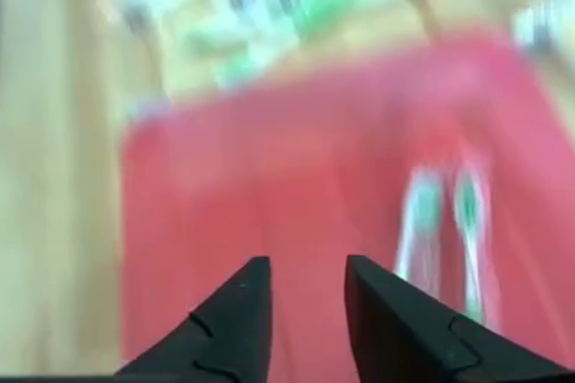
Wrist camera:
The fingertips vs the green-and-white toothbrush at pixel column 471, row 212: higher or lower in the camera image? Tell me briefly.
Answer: The fingertips are lower in the camera image.
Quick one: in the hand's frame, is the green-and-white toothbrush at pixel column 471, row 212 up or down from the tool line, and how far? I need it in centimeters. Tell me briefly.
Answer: You'd move 3.5 cm down.
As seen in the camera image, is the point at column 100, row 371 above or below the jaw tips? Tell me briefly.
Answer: The point at column 100, row 371 appears below the jaw tips in the camera image.
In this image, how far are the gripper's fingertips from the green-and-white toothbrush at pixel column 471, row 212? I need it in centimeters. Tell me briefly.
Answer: Around 15.8 cm, I'd say.
